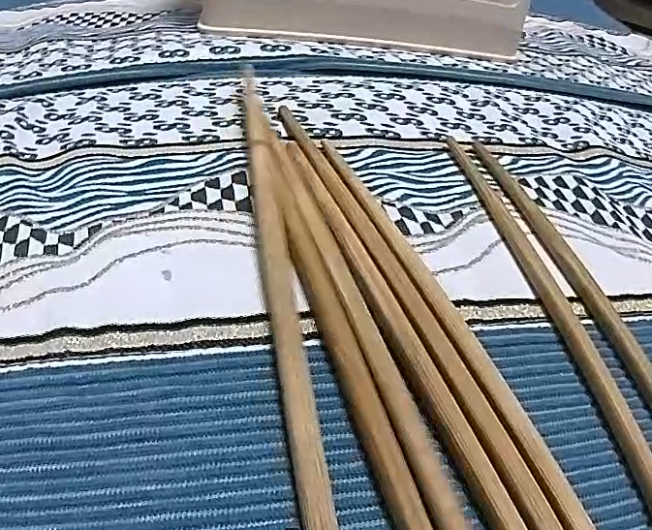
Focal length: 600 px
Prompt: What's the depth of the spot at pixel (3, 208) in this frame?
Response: roughly 19.4 cm

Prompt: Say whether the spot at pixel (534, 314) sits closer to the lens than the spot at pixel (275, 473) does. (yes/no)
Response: no

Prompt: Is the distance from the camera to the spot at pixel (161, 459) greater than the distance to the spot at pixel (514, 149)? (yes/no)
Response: no

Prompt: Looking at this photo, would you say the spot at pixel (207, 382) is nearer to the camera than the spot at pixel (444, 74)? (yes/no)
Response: yes

